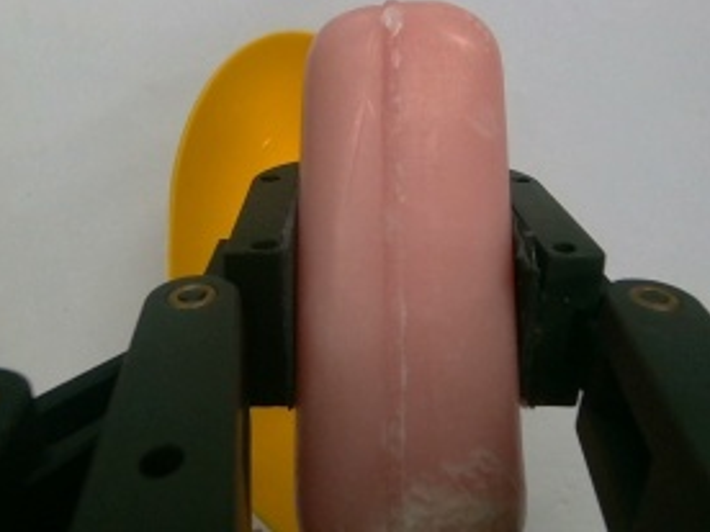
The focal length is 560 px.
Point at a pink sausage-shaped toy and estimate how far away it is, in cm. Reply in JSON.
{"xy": [410, 443], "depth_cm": 6.7}
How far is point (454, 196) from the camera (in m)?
0.08
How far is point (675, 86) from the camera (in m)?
0.21
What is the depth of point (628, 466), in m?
0.07
